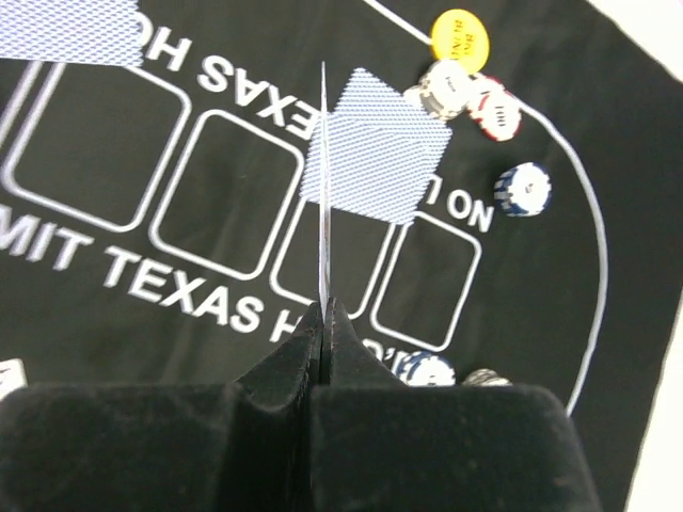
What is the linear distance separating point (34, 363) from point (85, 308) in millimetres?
38

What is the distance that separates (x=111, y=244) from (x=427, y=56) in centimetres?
25.9

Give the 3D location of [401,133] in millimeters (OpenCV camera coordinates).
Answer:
(42, -92, 309)

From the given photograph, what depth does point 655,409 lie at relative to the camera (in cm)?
41.9

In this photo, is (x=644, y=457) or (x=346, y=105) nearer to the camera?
(x=346, y=105)

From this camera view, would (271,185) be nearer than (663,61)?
Yes

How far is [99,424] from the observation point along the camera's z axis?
1.27 inches

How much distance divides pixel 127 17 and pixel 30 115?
7.9 centimetres

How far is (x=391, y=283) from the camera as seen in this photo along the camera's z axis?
0.309 metres

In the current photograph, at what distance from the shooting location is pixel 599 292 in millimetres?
388

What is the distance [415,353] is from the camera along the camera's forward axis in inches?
12.48

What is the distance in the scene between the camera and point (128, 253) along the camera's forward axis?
24.6 cm

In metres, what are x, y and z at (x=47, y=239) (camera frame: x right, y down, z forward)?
(-0.166, -0.010, 0.231)

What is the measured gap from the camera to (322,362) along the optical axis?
0.098m

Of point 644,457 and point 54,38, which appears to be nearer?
point 54,38

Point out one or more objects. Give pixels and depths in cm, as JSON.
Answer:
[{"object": "yellow button", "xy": [459, 38], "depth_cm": 32.3}]

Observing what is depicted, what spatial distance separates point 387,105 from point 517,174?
0.114m

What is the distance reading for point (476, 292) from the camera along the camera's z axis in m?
0.337
